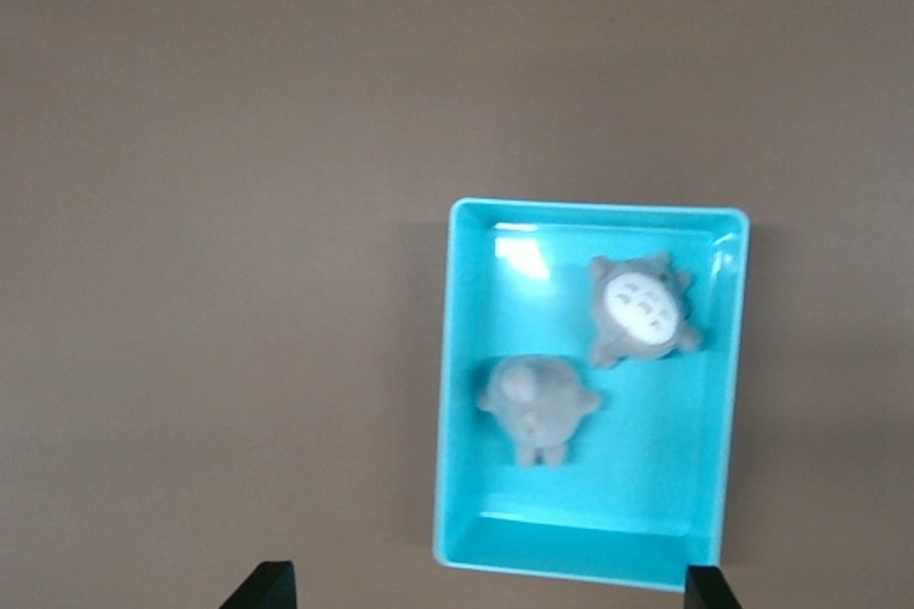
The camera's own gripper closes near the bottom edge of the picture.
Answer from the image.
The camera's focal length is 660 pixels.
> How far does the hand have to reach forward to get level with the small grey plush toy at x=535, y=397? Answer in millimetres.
416 millimetres
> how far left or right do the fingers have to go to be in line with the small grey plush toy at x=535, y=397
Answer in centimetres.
right by 1.3 centimetres
